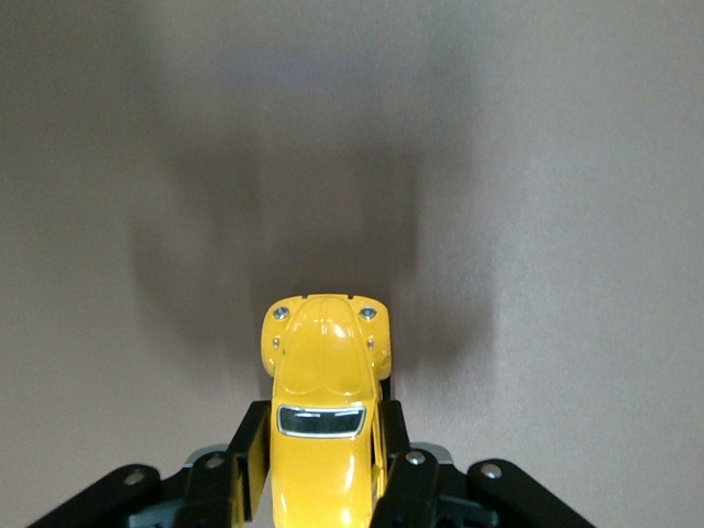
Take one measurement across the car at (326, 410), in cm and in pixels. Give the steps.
Real span: about 3.2 cm
Edges: (272, 410), (377, 410)
Span in the image = 377 - 272 = 105 px
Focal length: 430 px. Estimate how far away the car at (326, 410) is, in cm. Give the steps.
Distance from the camera = focal length * real span / span in the image = 430 * 3.2 / 105 = 13.1 cm
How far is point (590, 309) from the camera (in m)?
0.154
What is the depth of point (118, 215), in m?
0.168
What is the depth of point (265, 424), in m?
0.148
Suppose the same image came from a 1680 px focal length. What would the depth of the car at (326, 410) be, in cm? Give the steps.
Distance from the camera = focal length * real span / span in the image = 1680 * 3.2 / 105 = 51.2 cm
